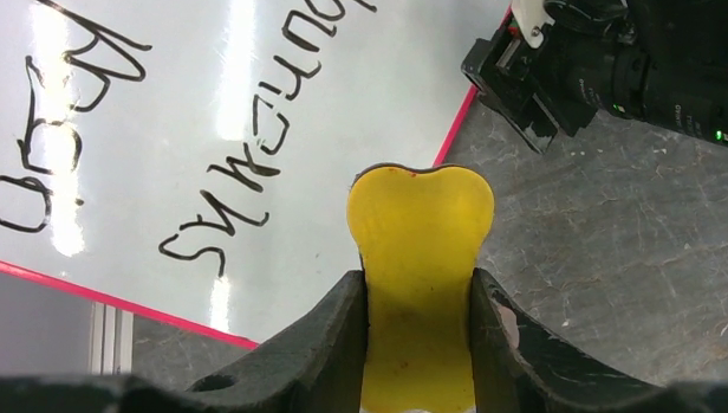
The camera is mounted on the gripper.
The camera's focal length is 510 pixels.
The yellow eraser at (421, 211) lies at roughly 12.9 cm from the camera.
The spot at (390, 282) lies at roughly 13.4 cm from the camera.
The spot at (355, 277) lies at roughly 13.4 cm from the camera.
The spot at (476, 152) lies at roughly 40.9 cm from the camera.
